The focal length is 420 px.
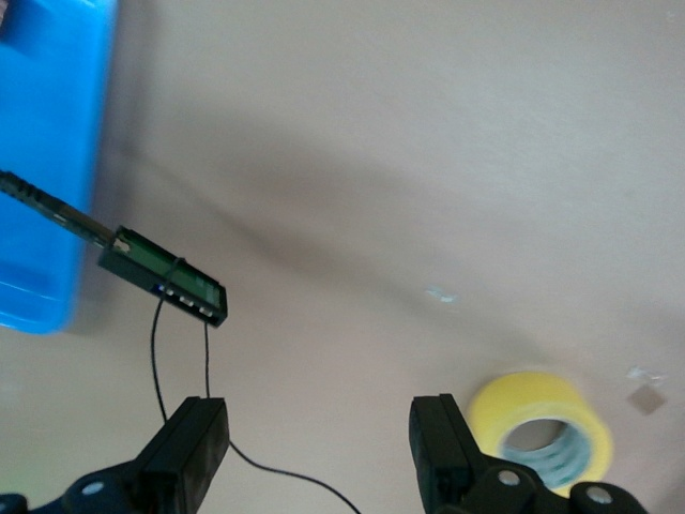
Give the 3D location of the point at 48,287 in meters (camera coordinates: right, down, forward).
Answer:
(-0.292, 0.026, 0.404)

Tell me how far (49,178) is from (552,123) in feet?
1.436

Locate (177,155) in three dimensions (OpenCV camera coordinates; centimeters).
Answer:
(-14.7, -9.2, 36.0)

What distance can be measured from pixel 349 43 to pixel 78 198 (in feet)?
0.869

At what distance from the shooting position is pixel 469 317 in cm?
38.1

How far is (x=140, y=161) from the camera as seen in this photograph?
14.31 inches

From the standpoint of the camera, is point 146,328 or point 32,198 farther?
point 146,328

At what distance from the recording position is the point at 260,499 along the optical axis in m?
0.465

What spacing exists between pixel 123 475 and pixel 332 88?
30.2 centimetres

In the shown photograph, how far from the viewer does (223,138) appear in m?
0.352

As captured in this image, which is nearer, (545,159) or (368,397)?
(545,159)

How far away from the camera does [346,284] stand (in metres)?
0.382

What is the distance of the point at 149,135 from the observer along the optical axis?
0.356 metres

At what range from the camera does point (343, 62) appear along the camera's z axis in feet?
1.076

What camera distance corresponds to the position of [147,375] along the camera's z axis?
42.9 centimetres

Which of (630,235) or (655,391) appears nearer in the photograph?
(630,235)

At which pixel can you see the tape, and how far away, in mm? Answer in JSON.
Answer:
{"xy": [546, 431], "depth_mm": 410}

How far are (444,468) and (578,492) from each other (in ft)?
0.118
